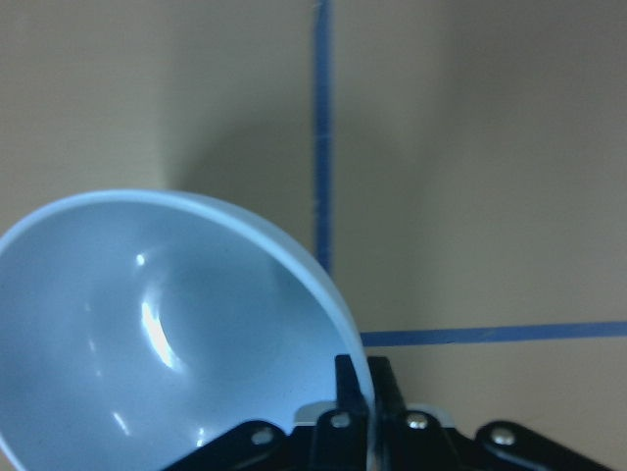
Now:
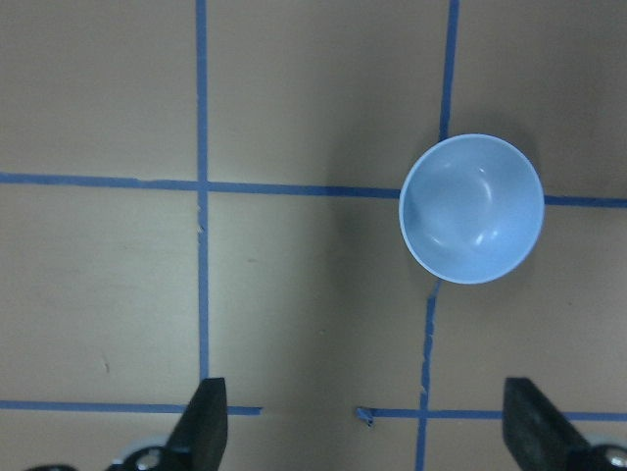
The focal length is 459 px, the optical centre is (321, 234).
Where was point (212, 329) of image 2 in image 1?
out of view
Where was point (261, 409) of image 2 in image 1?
out of view
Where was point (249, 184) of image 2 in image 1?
[457, 334]
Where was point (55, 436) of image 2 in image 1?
out of view
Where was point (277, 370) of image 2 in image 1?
out of view
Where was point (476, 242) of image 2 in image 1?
out of view
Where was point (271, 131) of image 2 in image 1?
[495, 255]
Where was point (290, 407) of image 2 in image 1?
out of view
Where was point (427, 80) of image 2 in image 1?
out of view
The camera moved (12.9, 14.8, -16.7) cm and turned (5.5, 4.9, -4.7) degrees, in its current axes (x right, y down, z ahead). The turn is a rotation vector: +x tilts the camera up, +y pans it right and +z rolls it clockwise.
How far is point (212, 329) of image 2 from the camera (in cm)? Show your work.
Same point in image 1: out of view, so can't triangulate
Depth by eye: about 49.1 cm
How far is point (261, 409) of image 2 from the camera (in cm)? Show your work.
Same point in image 1: out of view, so can't triangulate
Depth by eye: about 51.0 cm
